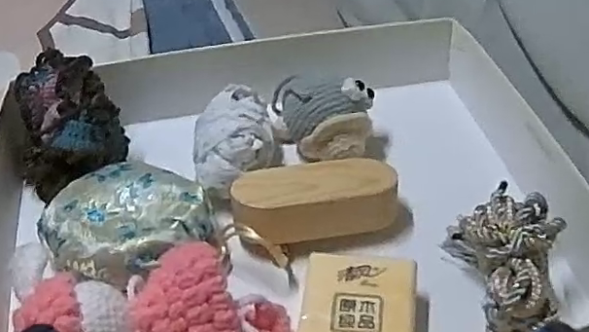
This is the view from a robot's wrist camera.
**Question:** Suppose the image is mirrored top-to-bottom; is the yellow tissue pack then positioned lower in it than the blue floral pouch?
**Answer:** no

**Question:** Is the pink crocheted toy's pixel x-coordinate less than half the image width?
**Answer:** yes

**Question:** Looking at a transparency of this image from its reverse side, is the pink crocheted toy to the right or left?
**Answer:** right

**Question:** If the arm must stay on the far side of the blue floral pouch from the yellow tissue pack, which side of the blue floral pouch should it be on, left or right?
**Answer:** left

**Question:** Of the pale yarn ball and the blue floral pouch, how many sit further right in the photo than the blue floral pouch: none or one?
**Answer:** one

**Question:** Would the shallow white box located at (543, 148) have to move leftward in the picture to reach its centre?
**Answer:** yes

